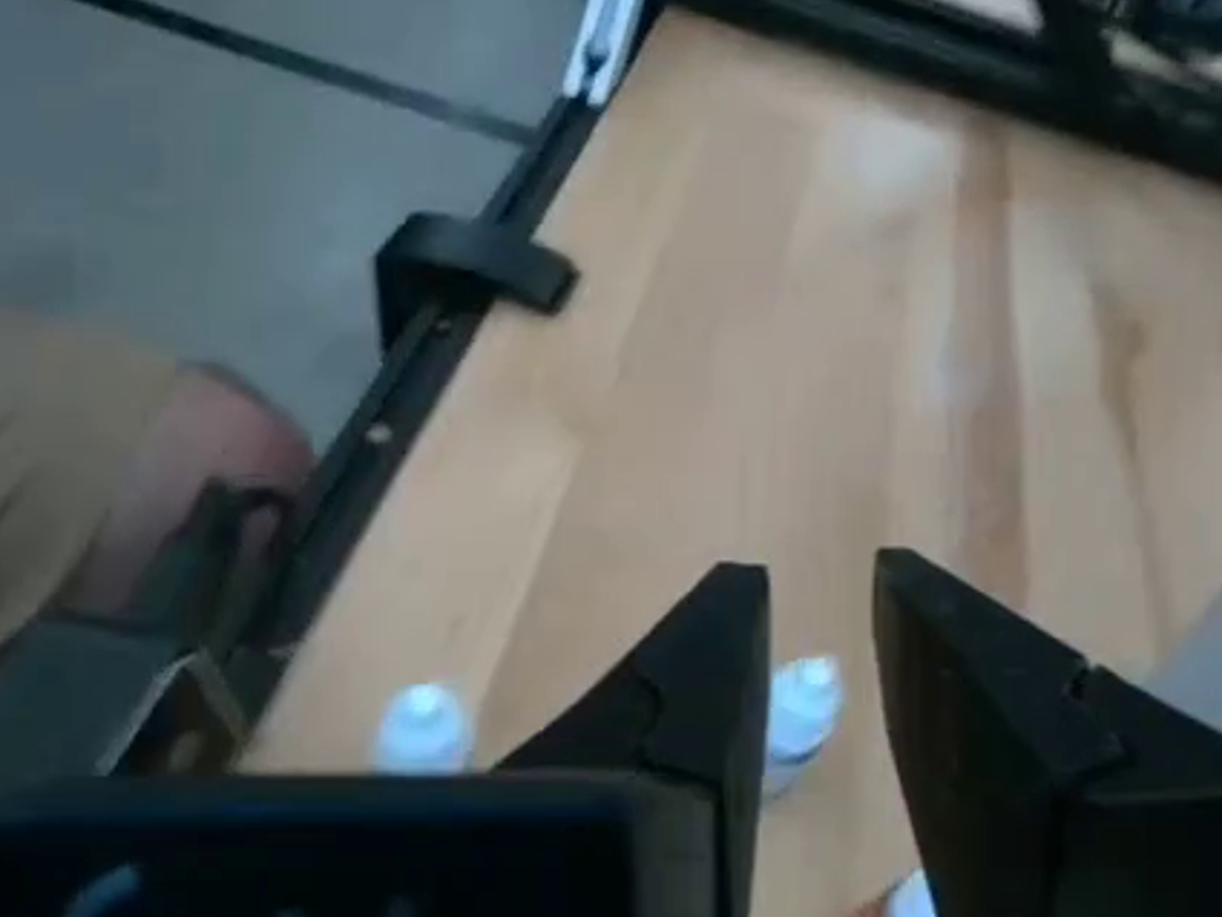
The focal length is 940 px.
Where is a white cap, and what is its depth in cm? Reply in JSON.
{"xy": [424, 737], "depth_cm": 16.8}
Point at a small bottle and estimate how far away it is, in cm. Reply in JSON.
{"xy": [806, 682], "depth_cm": 19.0}
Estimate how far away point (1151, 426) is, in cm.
34.2
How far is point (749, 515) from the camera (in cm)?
27.1
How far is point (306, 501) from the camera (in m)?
0.24
